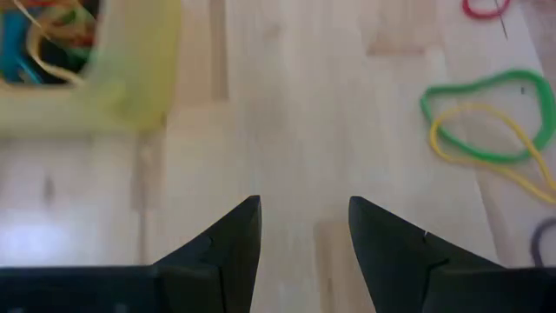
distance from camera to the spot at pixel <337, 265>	14.5 centimetres
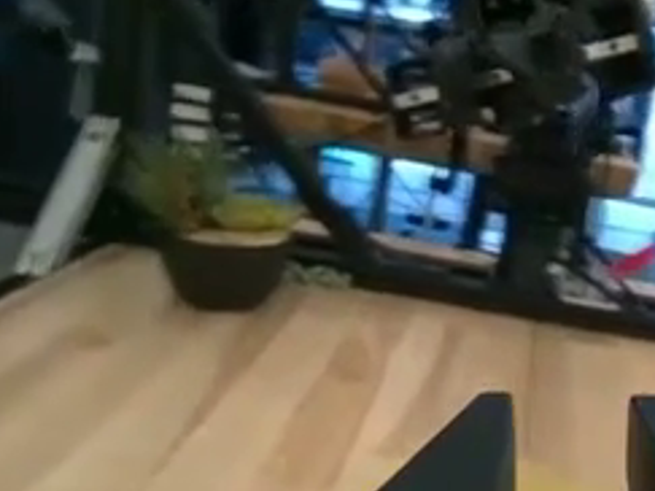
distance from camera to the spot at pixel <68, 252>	75.9 centimetres
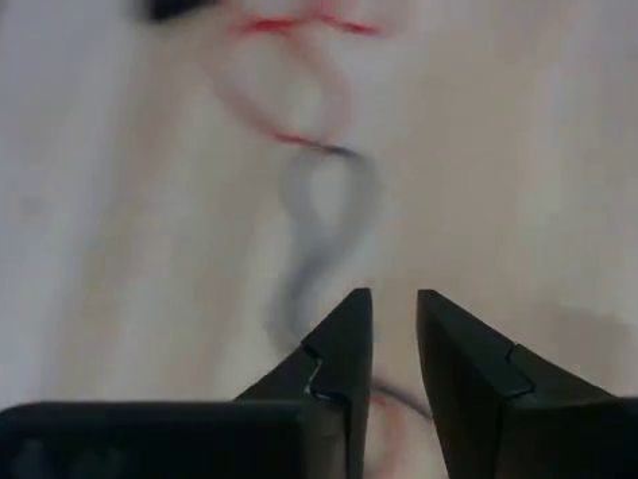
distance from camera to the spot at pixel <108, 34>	18.6 centimetres
